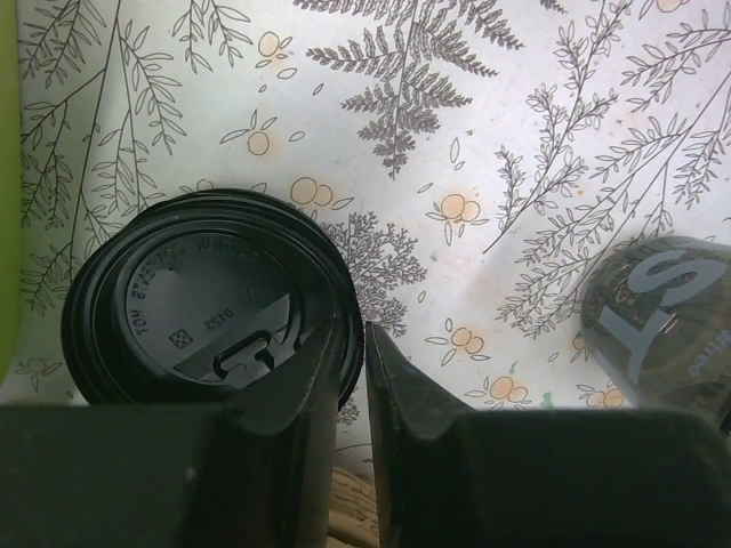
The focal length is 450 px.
Input: Is the gripper to the left of the small dark disposable coffee cup at [209, 291] in the image?
A. No
B. Yes
Output: A.
